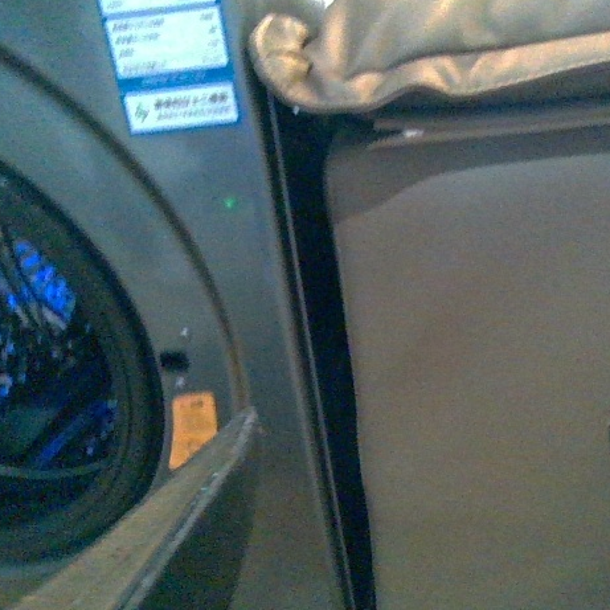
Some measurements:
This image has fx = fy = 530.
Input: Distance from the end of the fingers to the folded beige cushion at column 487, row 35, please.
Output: Approximately 0.261 m.
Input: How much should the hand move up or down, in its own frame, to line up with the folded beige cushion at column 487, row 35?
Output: 0.051 m up.
